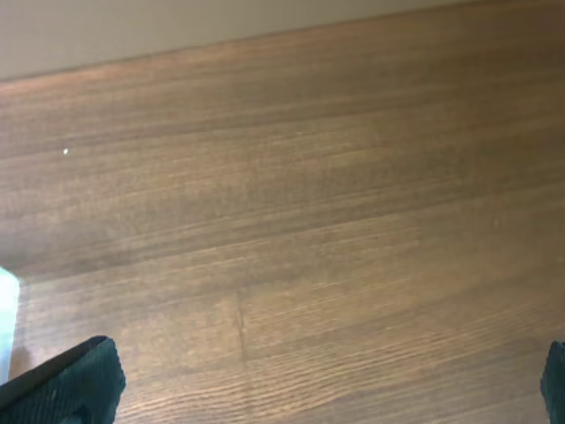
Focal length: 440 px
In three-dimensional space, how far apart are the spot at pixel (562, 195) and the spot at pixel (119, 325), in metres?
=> 0.415 metres
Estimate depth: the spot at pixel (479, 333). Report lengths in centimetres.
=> 34.5 centimetres
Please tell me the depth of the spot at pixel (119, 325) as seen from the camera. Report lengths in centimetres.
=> 36.3 centimetres
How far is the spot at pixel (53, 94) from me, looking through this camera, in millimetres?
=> 467 millimetres
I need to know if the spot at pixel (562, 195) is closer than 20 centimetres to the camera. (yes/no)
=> no
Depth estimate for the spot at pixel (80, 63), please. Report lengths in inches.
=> 18.9 inches
